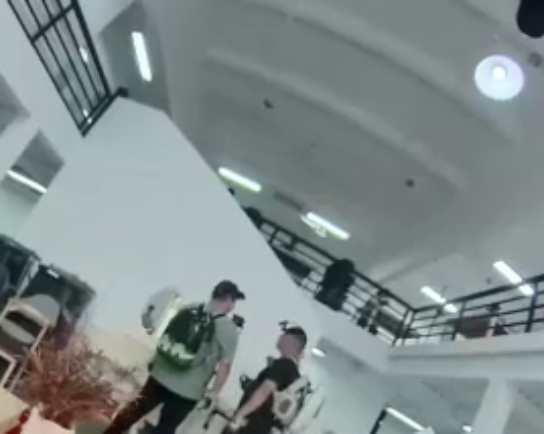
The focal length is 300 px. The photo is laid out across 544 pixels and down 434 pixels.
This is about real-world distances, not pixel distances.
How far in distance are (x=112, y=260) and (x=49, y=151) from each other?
1.814 meters

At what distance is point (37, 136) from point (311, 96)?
173.57 inches

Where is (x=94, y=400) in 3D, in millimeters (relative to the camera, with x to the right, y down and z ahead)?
(-285, 296, 384)

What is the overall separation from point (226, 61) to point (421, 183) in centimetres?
412.8

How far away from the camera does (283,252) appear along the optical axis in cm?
610.5

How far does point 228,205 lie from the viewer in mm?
3788

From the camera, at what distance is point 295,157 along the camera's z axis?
6.964 m

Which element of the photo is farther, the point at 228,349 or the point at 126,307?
the point at 126,307

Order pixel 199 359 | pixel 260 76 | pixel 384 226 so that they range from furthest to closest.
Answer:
pixel 384 226 > pixel 260 76 > pixel 199 359

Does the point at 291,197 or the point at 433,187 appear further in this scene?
the point at 291,197

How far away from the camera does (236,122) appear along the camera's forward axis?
683.1 centimetres

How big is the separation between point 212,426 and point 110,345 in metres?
1.335

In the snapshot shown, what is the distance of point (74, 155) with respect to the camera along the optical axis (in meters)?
3.615

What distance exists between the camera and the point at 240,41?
5327 mm

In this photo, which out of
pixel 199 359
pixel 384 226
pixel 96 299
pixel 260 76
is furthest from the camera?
pixel 384 226

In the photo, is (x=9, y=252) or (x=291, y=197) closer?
(x=9, y=252)

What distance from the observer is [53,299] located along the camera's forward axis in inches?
84.64

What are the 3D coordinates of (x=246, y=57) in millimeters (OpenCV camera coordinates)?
(-330, -2831, 5567)

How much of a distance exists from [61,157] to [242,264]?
2.722m

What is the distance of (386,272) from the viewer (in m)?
8.408

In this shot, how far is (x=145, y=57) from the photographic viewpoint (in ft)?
16.814

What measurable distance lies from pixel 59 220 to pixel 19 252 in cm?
82.9

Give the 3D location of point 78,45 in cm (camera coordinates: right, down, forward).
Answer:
(-211.7, -224.2, 323.9)
